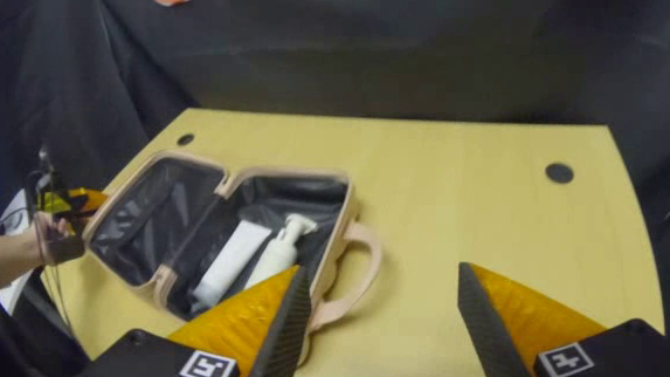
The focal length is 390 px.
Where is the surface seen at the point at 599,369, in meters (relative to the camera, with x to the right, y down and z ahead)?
(0.061, 0.054, 0.067)

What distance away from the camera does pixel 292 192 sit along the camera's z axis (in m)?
0.59

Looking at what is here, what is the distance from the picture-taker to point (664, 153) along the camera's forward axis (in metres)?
0.64

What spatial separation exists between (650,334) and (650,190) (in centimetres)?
95.7

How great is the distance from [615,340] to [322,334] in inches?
17.04

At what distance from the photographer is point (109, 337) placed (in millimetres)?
485

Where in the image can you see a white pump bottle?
[281,248]

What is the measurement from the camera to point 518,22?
57.0 centimetres

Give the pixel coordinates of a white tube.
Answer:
(228,262)

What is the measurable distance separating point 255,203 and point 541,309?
53.1 cm

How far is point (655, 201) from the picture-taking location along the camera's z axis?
74.5 centimetres

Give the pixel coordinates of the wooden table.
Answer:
(450, 172)

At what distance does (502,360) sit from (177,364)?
8.9 centimetres

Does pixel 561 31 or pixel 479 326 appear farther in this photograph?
pixel 561 31

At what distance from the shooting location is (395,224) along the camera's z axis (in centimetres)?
58.1

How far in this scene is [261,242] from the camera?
53.9 centimetres

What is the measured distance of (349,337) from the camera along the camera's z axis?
1.490 feet

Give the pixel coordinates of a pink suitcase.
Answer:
(333,231)

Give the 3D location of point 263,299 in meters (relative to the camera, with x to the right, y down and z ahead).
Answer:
(-0.026, 0.045, 0.132)

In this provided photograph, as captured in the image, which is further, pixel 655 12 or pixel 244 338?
pixel 655 12
